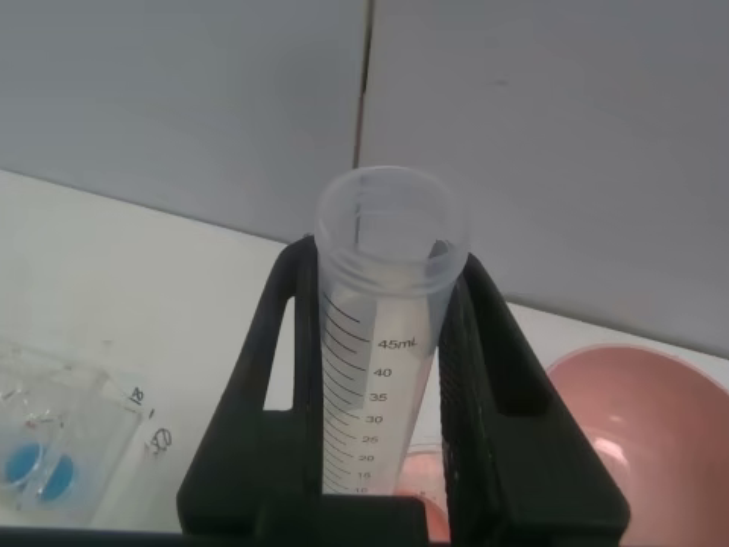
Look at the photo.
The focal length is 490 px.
Prompt: How much larger is the depth of the spot at (8, 119) than that of the spot at (44, 379)?
A: 24 centimeters B: 9 centimeters C: 6 centimeters D: 15 centimeters
Response: C: 6 centimeters

Prompt: Work out how far the spot at (661, 280) is from the camera's viewpoint.
A: 37 centimeters B: 365 centimeters C: 170 centimeters D: 79 centimeters
Response: A: 37 centimeters

Prompt: Distance of the spot at (512, 512) from the lens?
A: 6 centimeters B: 3 centimeters C: 2 centimeters
Response: A: 6 centimeters

